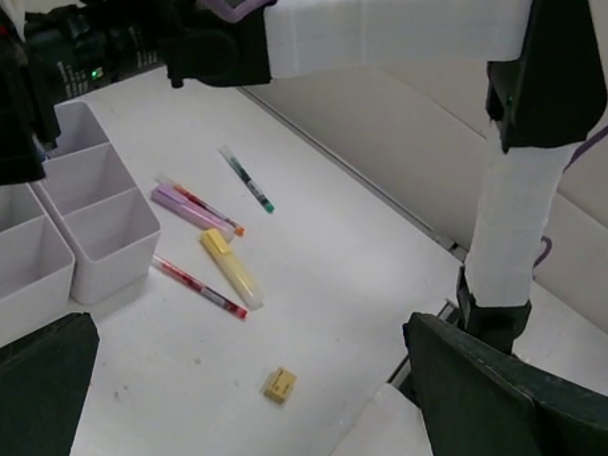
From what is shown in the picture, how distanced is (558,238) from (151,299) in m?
0.633

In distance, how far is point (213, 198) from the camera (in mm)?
712

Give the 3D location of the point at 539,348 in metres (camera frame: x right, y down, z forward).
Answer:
(0.333, 0.172, 0.745)

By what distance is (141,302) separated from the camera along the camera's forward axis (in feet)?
1.788

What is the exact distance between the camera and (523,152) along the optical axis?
16.60 inches

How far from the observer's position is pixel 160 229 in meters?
0.534

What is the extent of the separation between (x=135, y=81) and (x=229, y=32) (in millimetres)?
545

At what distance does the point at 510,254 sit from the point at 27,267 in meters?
0.458

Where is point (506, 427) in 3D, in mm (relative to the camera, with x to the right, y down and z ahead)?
(35, 34, 89)

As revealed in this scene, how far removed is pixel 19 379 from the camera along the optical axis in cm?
10.0

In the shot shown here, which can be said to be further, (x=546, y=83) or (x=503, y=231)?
(x=503, y=231)

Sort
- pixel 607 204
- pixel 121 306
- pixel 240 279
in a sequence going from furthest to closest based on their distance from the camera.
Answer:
pixel 607 204
pixel 240 279
pixel 121 306

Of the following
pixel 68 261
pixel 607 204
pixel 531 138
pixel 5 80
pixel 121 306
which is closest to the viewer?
pixel 5 80

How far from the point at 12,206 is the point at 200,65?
0.840ft

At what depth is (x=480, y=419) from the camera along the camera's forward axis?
99 millimetres

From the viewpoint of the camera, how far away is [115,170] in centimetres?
54.3

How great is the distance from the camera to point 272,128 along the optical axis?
90.8 centimetres

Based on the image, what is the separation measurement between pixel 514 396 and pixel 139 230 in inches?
20.43

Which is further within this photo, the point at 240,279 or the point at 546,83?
the point at 240,279

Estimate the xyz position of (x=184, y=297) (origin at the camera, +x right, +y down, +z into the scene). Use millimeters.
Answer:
(-134, 78, 572)

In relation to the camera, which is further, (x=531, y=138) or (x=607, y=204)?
(x=607, y=204)

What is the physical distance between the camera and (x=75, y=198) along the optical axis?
542 mm

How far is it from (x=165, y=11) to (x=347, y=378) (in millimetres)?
416
